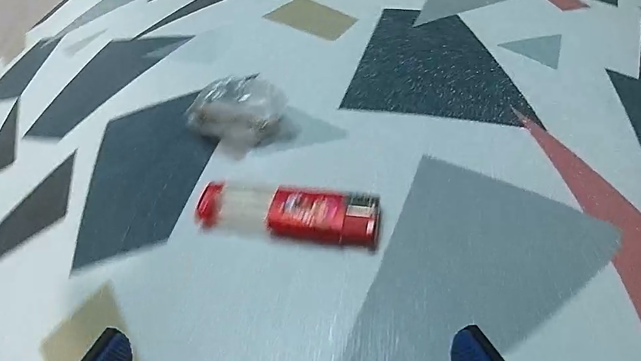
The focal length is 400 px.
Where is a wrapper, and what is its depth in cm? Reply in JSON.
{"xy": [238, 110], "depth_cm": 20.6}
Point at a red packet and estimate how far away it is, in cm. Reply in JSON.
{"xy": [289, 216], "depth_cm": 17.1}
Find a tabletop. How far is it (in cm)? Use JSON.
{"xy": [455, 260], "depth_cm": 15.4}
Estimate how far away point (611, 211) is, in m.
0.15
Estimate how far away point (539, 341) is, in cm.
12.6
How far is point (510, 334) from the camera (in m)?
0.13
